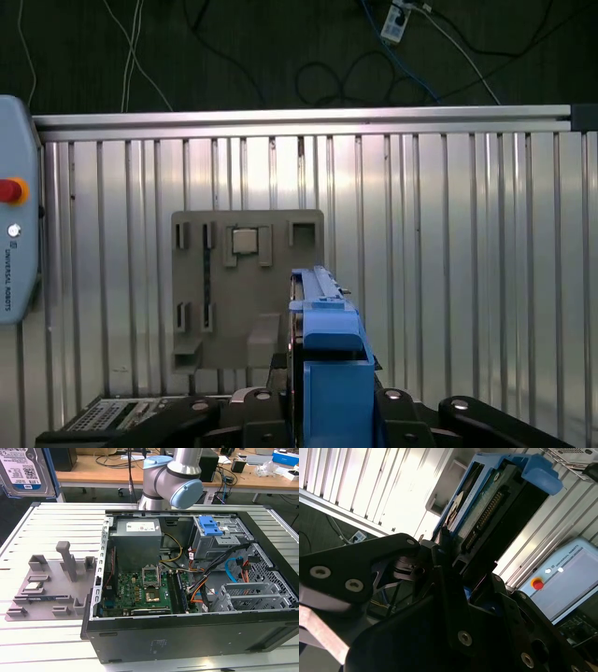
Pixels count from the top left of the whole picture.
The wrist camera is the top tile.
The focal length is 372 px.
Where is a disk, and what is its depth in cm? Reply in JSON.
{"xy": [326, 341], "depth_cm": 11.8}
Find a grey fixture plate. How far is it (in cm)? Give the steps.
Location: (247, 281)
Opposite edges: (245, 211), (245, 369)
Apparent span = 369 - 211 = 158 px
Real span ≈ 21.7 cm
Distance from the camera = focal length * real span / apparent span = 372 * 21.7 / 158 = 51.1 cm
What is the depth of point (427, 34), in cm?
134.8
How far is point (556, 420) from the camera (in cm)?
52.0
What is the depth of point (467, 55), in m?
1.354
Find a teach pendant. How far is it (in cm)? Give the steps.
Location: (14, 243)
Opposite edges: (20, 100), (20, 322)
Apparent span = 322 - 100 = 222 px
Real span ≈ 28.8 cm
Distance from the camera = focal length * real span / apparent span = 372 * 28.8 / 222 = 48.3 cm
